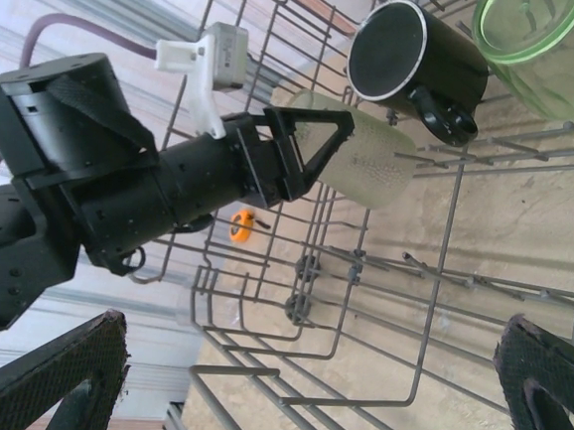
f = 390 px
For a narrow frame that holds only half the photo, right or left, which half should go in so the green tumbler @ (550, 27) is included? right
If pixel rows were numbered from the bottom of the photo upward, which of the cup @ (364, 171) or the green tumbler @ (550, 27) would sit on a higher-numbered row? the green tumbler
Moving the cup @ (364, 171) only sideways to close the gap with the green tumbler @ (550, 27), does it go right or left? right
